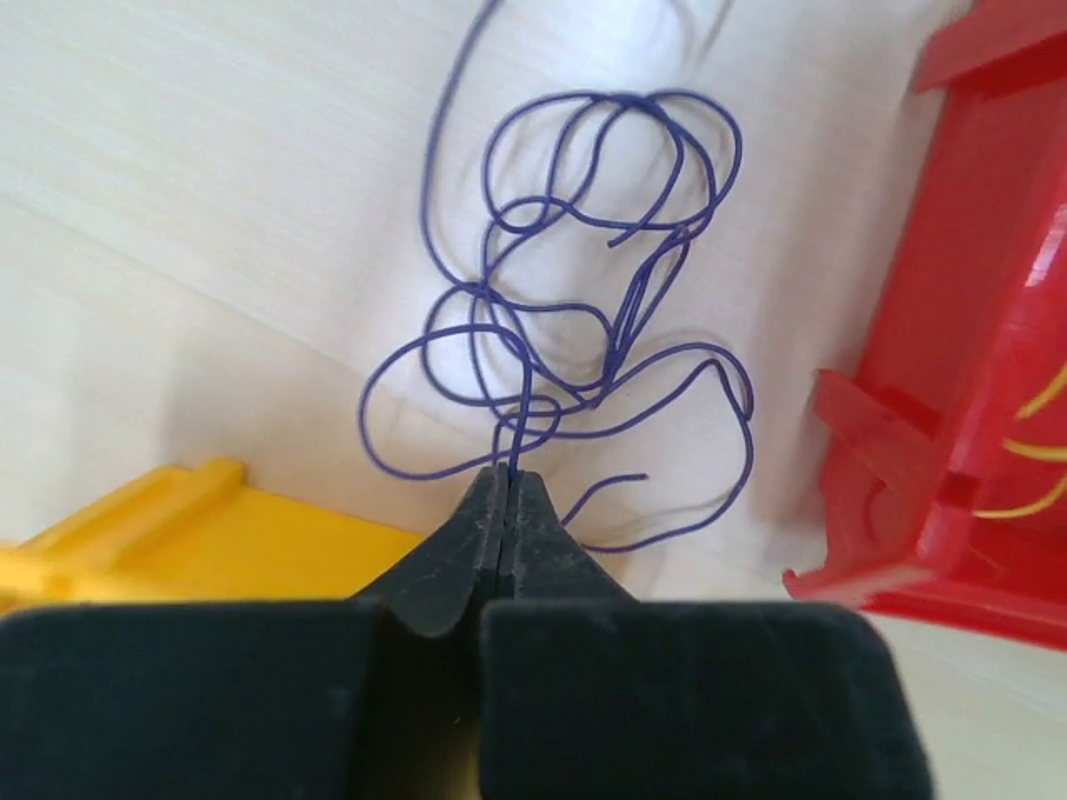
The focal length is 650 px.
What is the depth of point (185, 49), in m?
0.187
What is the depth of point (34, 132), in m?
0.198
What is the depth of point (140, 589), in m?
0.150
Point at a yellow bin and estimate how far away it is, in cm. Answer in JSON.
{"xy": [184, 534], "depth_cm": 17.9}
